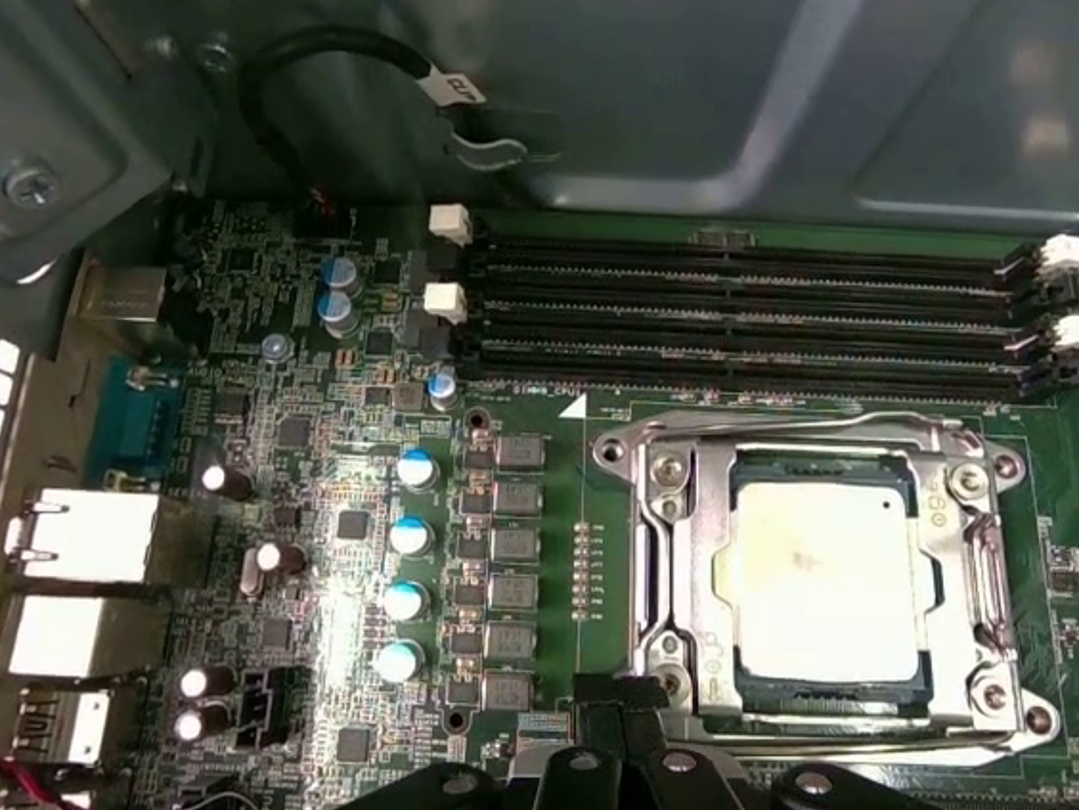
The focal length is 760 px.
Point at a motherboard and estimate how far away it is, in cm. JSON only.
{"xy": [431, 500], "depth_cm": 17.4}
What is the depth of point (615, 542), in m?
0.17
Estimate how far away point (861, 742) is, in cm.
16.0
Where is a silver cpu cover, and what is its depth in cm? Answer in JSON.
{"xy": [821, 606], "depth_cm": 16.2}
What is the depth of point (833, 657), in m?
0.16
